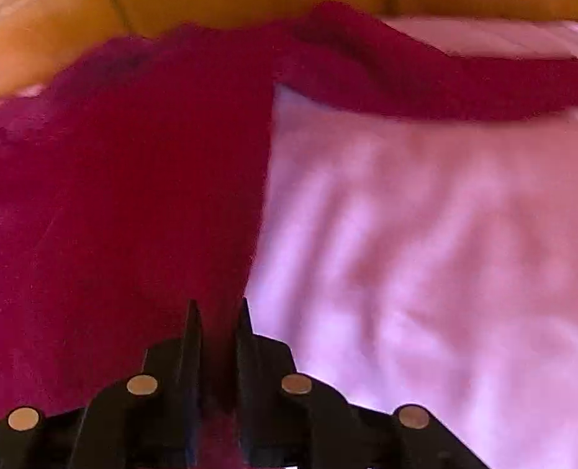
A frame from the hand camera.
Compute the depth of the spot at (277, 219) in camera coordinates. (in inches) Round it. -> 10
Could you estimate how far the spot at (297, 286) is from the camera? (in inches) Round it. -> 9
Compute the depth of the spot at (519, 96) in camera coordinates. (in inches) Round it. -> 12
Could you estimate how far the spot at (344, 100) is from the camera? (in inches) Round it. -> 13
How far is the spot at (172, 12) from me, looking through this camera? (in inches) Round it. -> 19
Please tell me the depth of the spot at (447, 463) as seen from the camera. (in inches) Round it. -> 2
